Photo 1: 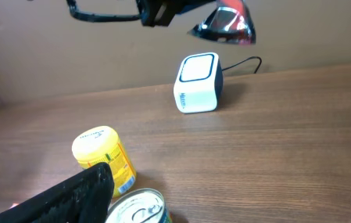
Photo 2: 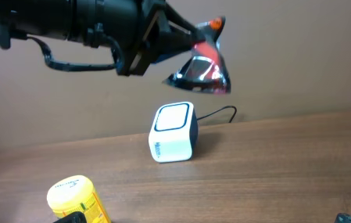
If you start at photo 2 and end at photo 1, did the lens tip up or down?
Down.
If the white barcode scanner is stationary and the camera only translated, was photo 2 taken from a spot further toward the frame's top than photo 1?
Yes.
